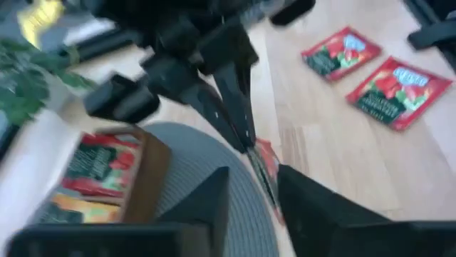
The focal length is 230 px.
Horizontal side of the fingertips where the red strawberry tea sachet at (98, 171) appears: left
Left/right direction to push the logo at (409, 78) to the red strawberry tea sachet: left.
